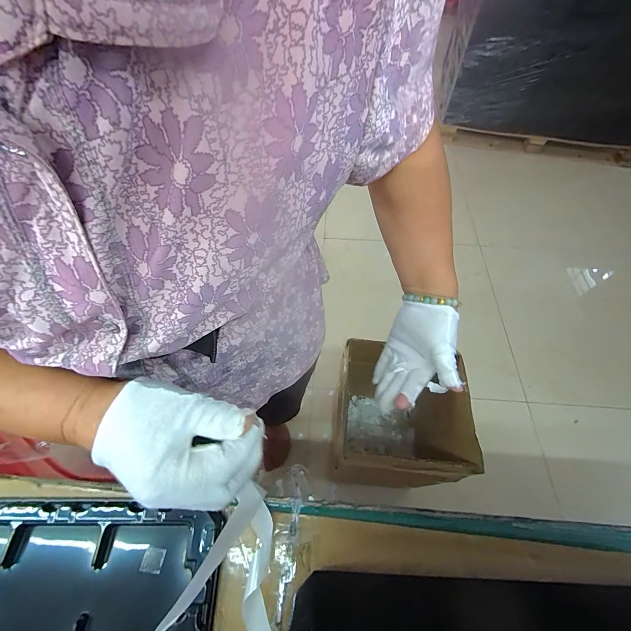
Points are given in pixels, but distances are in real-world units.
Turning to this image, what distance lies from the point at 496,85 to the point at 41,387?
2297mm

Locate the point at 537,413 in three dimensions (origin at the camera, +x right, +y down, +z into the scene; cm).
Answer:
(78.9, 34.9, 104.6)

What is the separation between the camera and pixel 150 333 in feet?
0.63

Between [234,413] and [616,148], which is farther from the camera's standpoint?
[616,148]

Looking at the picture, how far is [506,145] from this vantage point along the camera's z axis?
1802 mm

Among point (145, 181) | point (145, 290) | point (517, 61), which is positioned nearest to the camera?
point (145, 181)

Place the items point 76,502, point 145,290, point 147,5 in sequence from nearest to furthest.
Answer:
point 147,5, point 145,290, point 76,502

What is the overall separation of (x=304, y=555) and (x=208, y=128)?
1.133 ft

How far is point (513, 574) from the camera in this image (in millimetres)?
269

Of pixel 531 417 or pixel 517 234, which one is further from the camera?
pixel 517 234

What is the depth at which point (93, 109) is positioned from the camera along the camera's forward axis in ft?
0.38

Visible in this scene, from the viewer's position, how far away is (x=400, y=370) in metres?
0.40

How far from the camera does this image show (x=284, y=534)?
285mm

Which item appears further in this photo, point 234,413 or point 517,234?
point 517,234

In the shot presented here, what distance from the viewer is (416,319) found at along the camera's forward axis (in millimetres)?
378

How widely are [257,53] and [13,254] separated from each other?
14.5cm

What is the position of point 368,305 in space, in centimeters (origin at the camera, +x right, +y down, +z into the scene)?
(27.2, -5.1, 150.8)

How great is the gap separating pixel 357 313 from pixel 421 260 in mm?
1162

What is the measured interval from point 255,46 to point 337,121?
0.06m

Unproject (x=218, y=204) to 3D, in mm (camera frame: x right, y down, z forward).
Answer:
(-52, -59, 158)

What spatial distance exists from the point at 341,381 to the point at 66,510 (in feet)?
1.67

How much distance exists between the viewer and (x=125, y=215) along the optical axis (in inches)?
5.74

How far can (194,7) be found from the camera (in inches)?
3.98
